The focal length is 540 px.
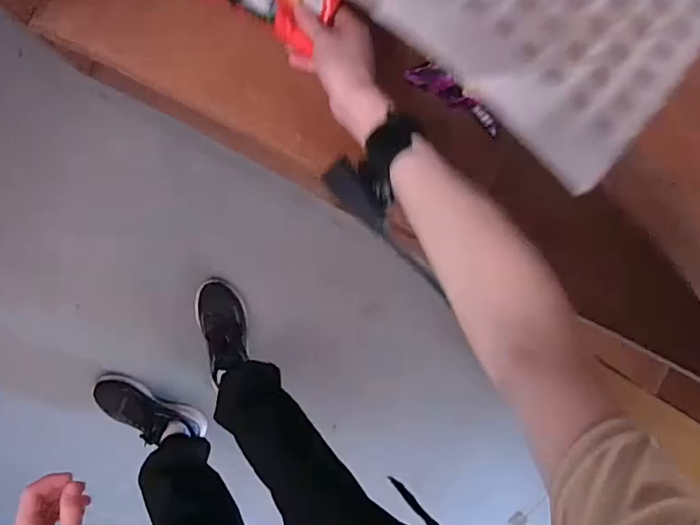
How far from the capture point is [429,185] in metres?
0.395

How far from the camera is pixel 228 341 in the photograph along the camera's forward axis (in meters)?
1.093

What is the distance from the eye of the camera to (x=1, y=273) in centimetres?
94.4

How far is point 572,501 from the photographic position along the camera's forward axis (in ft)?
0.798

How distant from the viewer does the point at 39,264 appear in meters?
0.967
